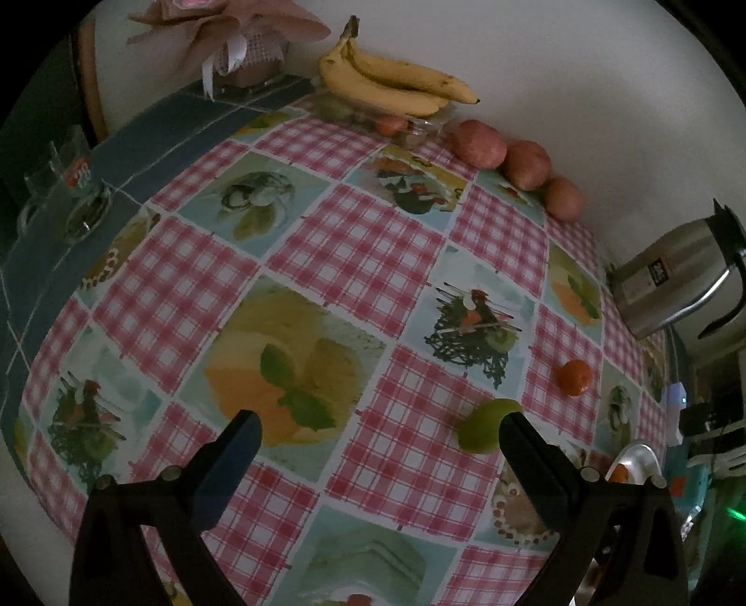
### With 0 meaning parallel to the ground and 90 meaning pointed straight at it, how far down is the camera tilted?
61°.

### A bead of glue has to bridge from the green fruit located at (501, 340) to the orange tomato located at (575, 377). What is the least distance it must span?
0.05 m.

